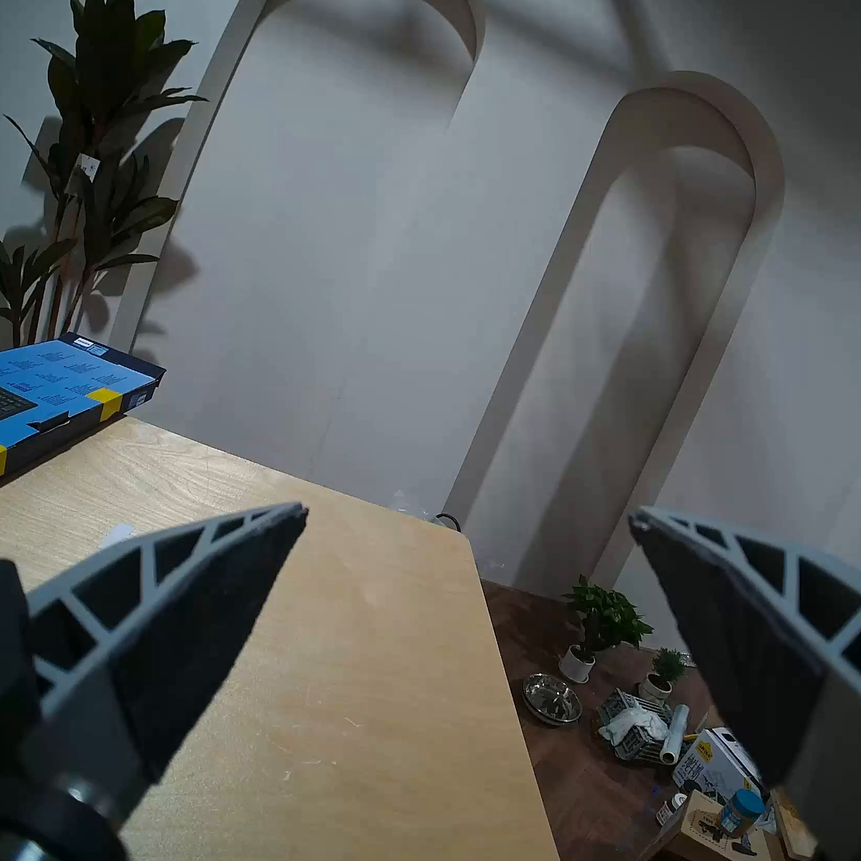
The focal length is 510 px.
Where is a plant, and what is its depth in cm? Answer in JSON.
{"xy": [607, 614], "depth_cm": 178.9}
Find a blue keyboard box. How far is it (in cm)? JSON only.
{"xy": [76, 382], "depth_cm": 55.6}
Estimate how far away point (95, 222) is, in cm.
141.8
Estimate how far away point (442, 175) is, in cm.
166.1
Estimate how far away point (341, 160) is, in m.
1.790
